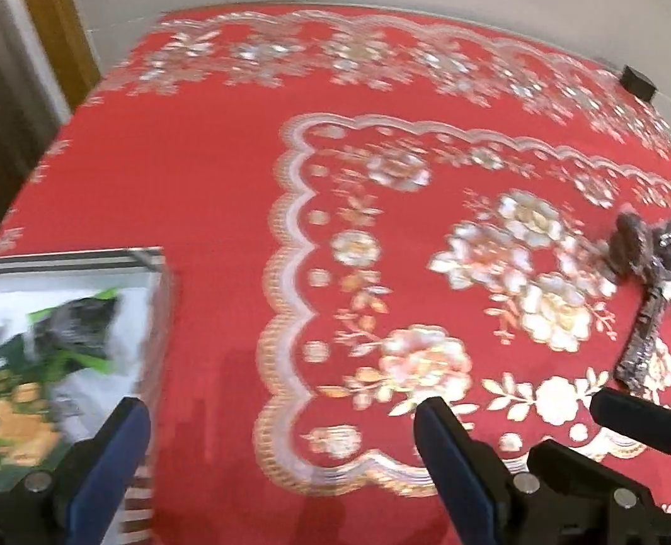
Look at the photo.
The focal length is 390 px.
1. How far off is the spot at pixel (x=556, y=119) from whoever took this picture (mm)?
355 mm
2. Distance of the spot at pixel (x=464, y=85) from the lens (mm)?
364 mm
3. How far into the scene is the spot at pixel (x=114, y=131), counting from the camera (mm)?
289 mm
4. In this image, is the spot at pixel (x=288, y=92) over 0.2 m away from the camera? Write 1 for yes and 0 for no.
1
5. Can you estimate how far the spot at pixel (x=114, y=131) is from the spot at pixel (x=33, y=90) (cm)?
35.8 cm
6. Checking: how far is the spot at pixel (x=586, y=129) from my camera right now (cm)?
35.8 cm
